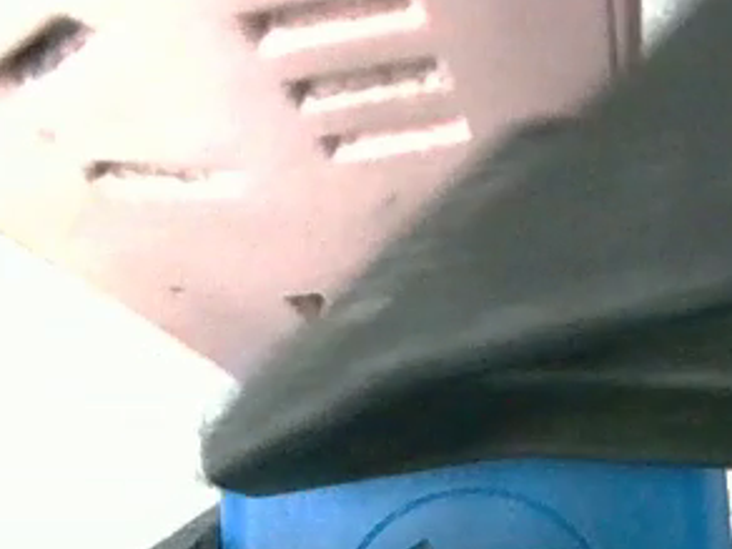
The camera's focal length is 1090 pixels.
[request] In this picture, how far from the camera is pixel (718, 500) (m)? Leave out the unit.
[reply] 0.117
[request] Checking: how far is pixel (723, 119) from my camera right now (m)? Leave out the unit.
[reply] 0.049
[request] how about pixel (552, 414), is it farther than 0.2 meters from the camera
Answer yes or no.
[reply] No.
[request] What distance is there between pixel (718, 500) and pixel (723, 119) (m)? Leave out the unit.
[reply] 0.080
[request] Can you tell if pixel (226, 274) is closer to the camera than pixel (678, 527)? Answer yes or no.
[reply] Yes.
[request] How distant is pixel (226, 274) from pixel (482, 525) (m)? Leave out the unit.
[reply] 0.045
